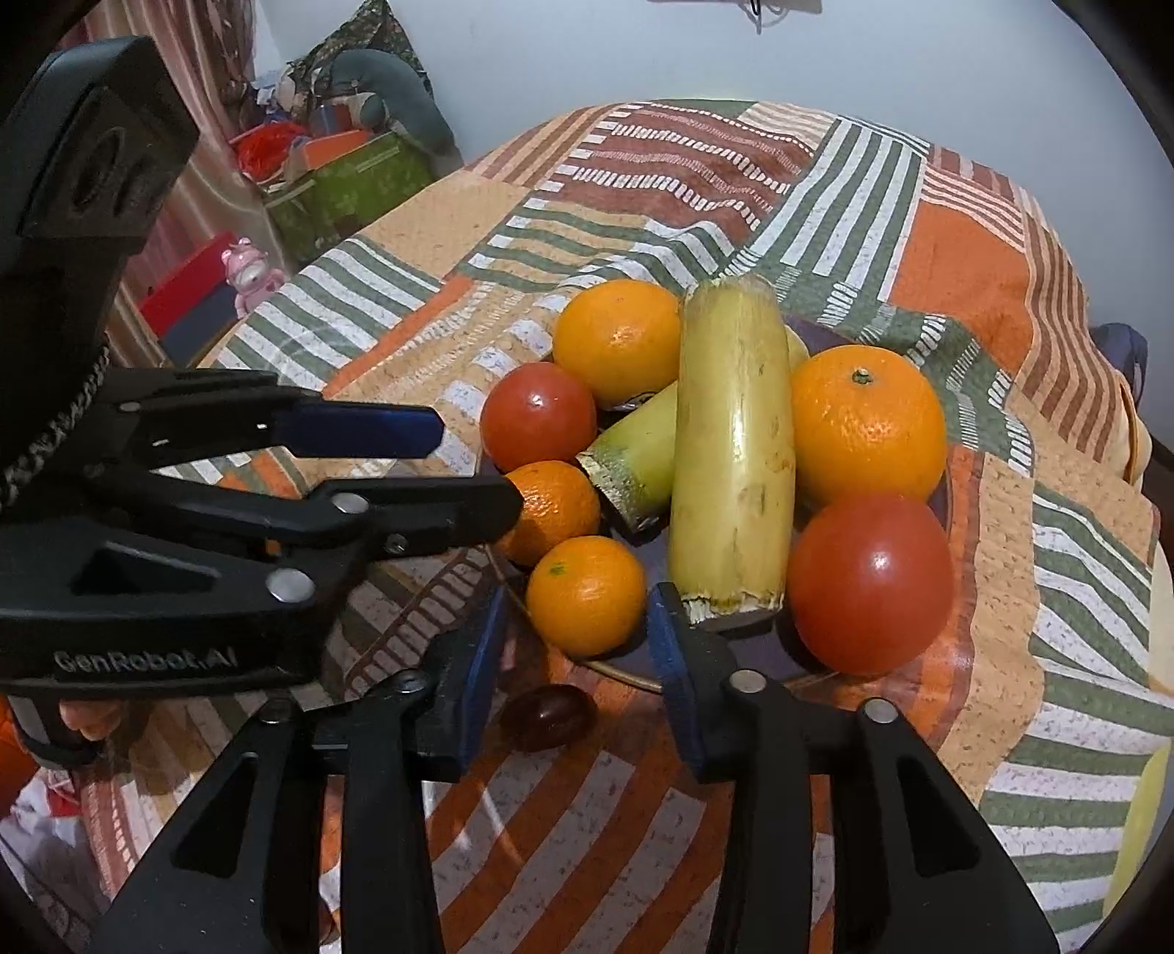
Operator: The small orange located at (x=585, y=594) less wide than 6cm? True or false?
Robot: True.
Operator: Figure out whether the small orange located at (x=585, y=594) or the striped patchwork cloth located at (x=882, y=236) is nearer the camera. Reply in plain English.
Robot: The small orange is closest.
